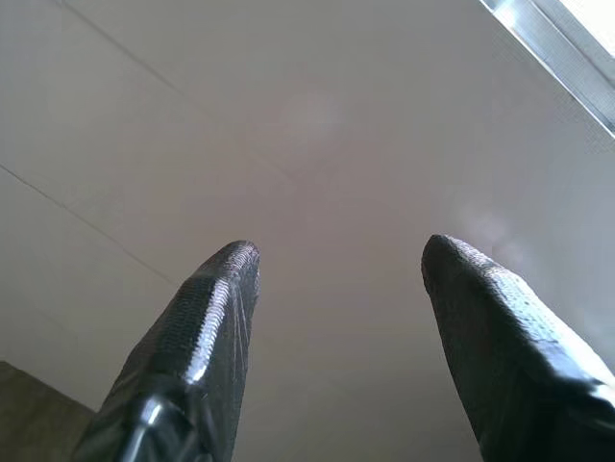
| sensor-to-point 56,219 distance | 54.2 centimeters. |
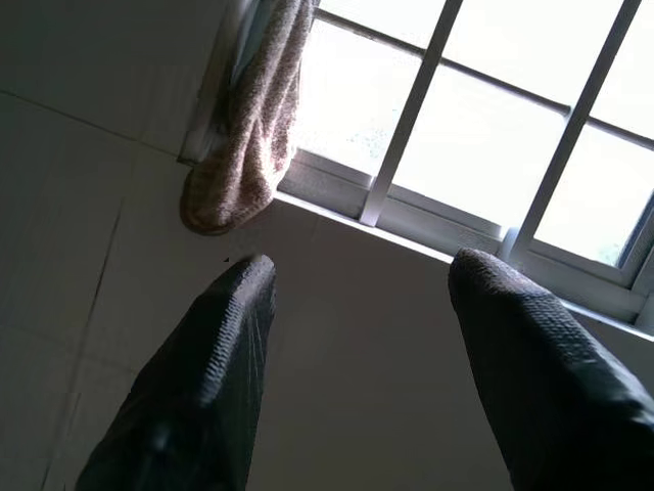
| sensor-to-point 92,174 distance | 41.7 centimeters. |
